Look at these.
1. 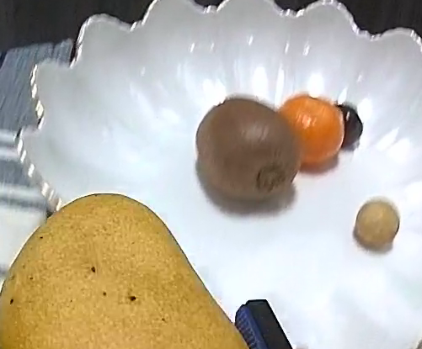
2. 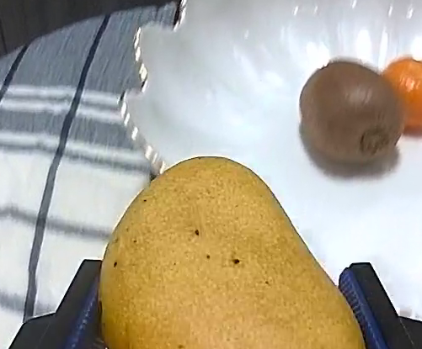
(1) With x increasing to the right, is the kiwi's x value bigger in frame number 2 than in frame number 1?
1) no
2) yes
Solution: 2
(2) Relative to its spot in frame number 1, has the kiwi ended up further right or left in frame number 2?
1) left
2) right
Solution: 2
